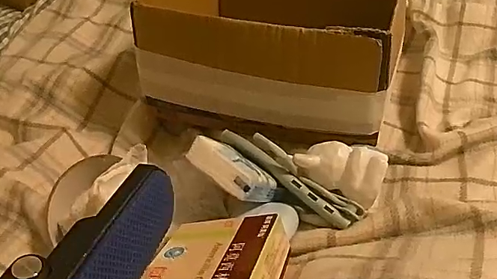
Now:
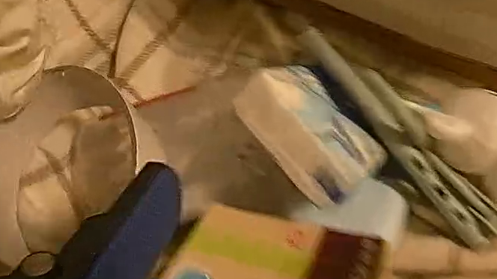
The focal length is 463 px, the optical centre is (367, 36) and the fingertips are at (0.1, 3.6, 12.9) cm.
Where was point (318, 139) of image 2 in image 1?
[232, 163]
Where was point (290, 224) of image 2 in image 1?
[226, 220]
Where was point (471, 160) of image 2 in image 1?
[327, 178]
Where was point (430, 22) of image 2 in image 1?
[293, 112]
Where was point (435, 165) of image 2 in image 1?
[307, 183]
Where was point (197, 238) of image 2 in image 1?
[175, 235]
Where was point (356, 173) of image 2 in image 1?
[257, 180]
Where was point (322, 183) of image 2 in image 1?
[238, 184]
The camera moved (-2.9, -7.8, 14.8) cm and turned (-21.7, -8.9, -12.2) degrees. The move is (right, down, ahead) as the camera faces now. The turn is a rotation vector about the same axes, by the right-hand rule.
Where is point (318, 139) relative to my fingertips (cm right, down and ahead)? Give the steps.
Same point in image 1: (232, 163)
Lens distortion: significant, but it mostly cancels in the depth
Corrected for the turn = (232, 163) rotated by (21.7, 8.9, 12.2) degrees = (305, -38)
Shift in y = -38 - 139 = -177 px
Pixels from centre = -38 - 36 = -74 px
Depth = (focal length * move down - pixels from centre * move ahead) / shift = (463 * (-7.8) - (-74) * 14.8) / (-177) = (-3611.4 - (-1095.2)) / (-177) = -2516.2 / (-177) = 14.2 cm
Right of the camera = (x - centre x) * depth / focal length = (318 - 367) * 14.2 / 463 = -1.5 cm
Down from the camera = (y - centre y) * depth / focal length = (139 - 36) * 14.2 / 463 = 3.2 cm
From the fingertips = (right, down, depth) - fingertips = (-1.5, 3.2, 14.2) - (0.1, 3.6, 12.9) = (-1.6, -0.4, 1.3) cm
Would the fingertips close on that exact spot? maybe
